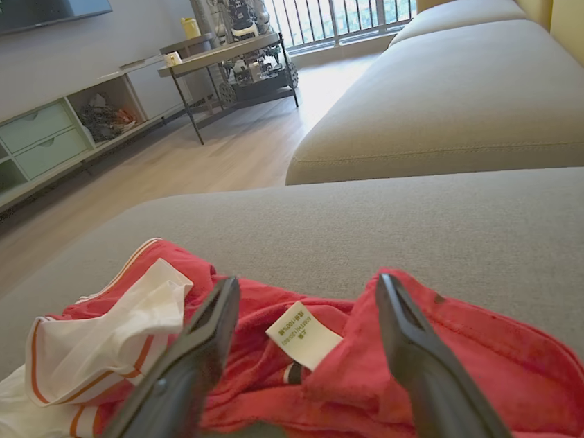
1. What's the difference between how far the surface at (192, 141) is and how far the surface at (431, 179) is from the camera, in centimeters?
205.4
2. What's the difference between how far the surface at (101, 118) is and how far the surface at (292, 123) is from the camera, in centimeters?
36.5
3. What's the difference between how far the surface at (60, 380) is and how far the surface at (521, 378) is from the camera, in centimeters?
7.5
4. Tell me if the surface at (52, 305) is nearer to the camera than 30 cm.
No.
